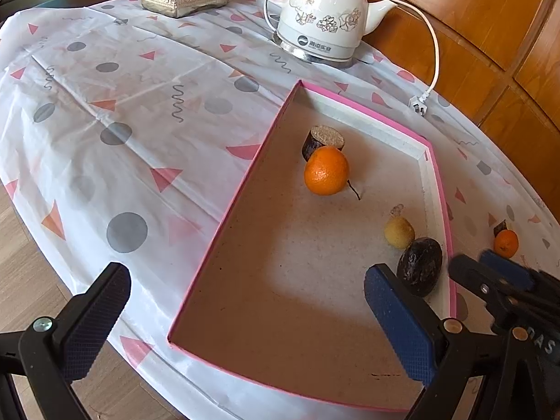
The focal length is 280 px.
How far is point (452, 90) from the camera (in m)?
0.43
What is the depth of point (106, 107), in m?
0.26
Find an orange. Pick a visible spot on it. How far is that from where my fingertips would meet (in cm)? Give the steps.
Where the fingertips would meet: pixel (246, 255), depth ≈ 13.1 cm
Orange: pixel (326, 170), depth ≈ 21.3 cm
Forward = object depth - fingertip depth = 21.3 - 13.1 = 8.2 cm
Right of the fingertips ≈ 6.2 cm
Down from the fingertips ≈ -4.4 cm
Distance = √(forward² + right² + down²) = √(8.2² + 6.2² + (-4.4)²) = 11.2 cm
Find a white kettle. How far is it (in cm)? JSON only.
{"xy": [326, 15], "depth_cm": 36.8}
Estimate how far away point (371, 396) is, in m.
0.13
